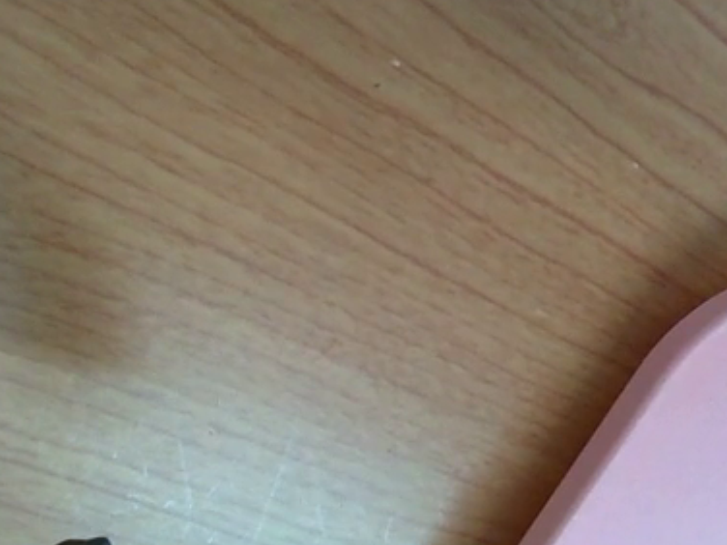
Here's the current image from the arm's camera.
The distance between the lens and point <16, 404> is 119 mm.
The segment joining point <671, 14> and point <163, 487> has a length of 117 mm.
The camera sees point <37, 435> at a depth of 121 mm.
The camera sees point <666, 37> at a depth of 125 mm.
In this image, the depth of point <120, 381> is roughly 122 mm.
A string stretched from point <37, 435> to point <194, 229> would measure 41 mm.
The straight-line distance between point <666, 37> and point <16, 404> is 120 mm.
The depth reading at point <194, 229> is 117 mm.
